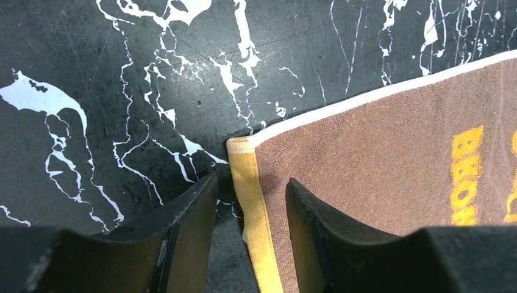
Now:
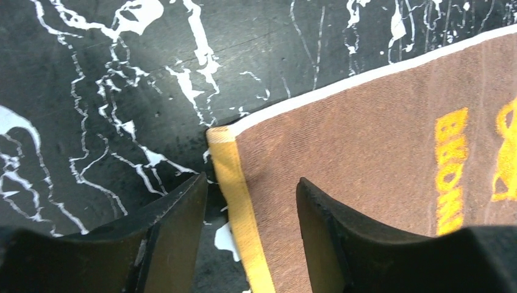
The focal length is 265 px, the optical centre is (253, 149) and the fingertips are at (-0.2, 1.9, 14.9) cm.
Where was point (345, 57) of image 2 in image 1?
[378, 58]
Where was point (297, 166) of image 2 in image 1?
[314, 179]
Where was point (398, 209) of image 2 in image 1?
[412, 225]
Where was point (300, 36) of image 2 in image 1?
[338, 36]
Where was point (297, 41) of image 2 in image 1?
[334, 41]
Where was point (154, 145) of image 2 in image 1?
[192, 134]
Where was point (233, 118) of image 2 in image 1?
[269, 112]
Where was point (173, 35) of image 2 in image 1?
[219, 27]
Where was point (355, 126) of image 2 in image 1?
[372, 140]
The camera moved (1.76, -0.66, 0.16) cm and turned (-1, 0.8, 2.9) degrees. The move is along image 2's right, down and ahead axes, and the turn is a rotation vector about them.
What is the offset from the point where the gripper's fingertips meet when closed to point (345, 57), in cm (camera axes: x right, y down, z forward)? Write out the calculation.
In image 1: (378, 58)
Lens distortion: small
With the camera's turn undone = (378, 58) rotated by (1, -0.8, -2.9) degrees = (369, 47)
Shift in x = 369 − 345 = 24 px
Pixels from centre = 369 − 253 = 116 px
Depth = (focal length × move right − pixels from centre × move ahead) / shift = (265 × 1.76 − 116 × 0.16) / 24 = (466.4 − 18.56) / 24 = 447.84 / 24 = 18.7 cm
Right of the camera = (x − centre x) × depth / focal length = (345 − 253) × 18.7 / 265 = 6.5 cm
Down from the camera = (y − centre y) × depth / focal length = (57 − 149) × 18.7 / 265 = -6.5 cm
Offset = (right, down, depth) − fingertips = (6.5, -6.5, 18.7) − (-0.2, 1.9, 14.9) = (6.7, -8.4, 3.8) cm
Would closing now pinch that exact spot? no
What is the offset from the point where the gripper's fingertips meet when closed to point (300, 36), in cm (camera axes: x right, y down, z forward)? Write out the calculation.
In image 1: (338, 36)
Lens distortion: small
With the camera's turn undone = (338, 36) rotated by (1, -0.8, -2.9) degrees = (329, 27)
Shift in x = 329 − 300 = 29 px
Pixels from centre = 329 − 253 = 76 px
Depth = (focal length × move right − pixels from centre × move ahead) / shift = (265 × 1.76 − 76 × 0.16) / 29 = (466.4 − 12.16) / 29 = 454.24 / 29 = 15.7 cm
Right of the camera = (x − centre x) × depth / focal length = (300 − 253) × 15.7 / 265 = 2.8 cm
Down from the camera = (y − centre y) × depth / focal length = (36 − 149) × 15.7 / 265 = -6.7 cm
Offset = (right, down, depth) − fingertips = (2.8, -6.7, 15.7) − (-0.2, 1.9, 14.9) = (3.0, -8.6, 0.8) cm
Would closing now pinch that exact spot? no
